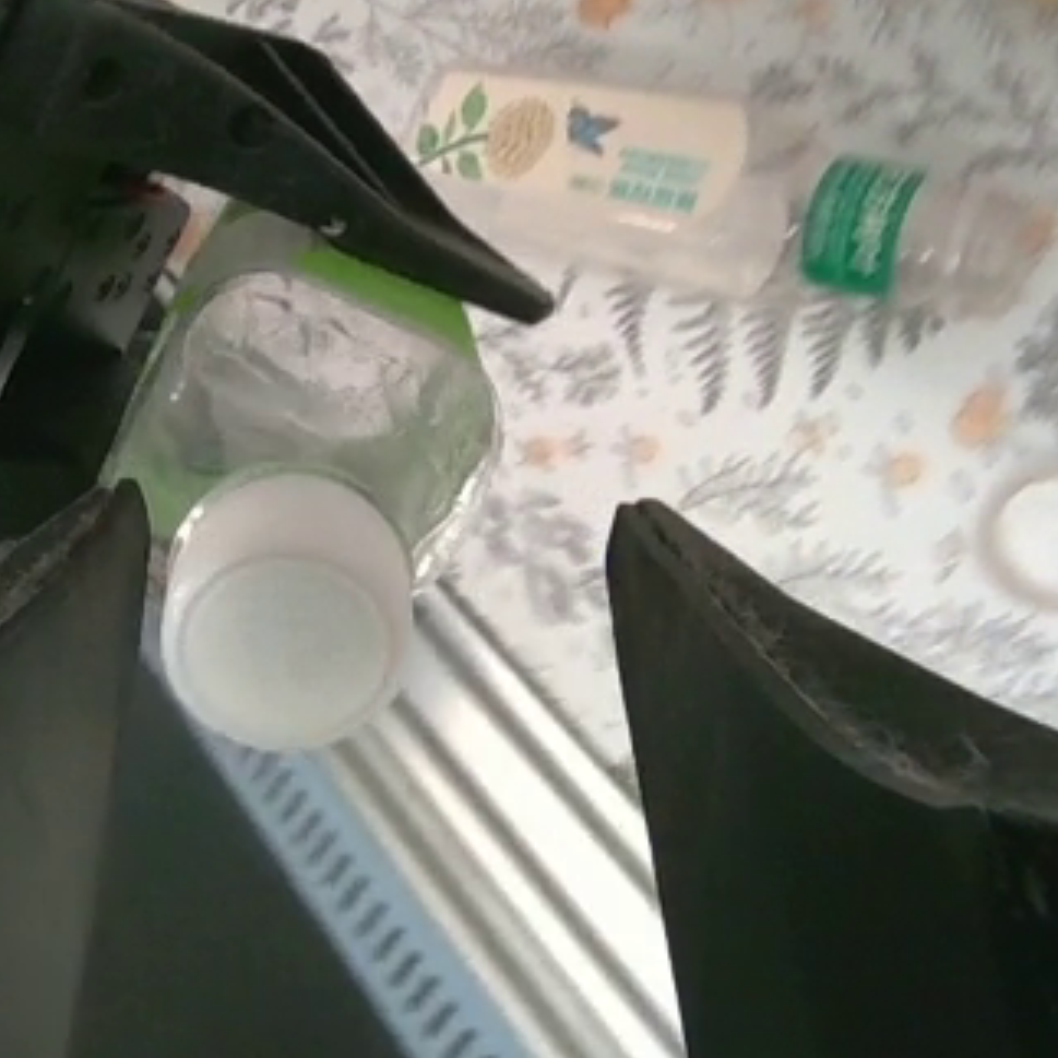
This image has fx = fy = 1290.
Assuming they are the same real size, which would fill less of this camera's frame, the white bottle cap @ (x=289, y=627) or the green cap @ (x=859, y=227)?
the green cap
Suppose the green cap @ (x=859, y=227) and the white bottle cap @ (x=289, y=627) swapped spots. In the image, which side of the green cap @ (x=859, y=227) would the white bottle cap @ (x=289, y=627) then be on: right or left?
right
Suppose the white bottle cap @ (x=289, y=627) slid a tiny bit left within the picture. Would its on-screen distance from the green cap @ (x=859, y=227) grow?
yes
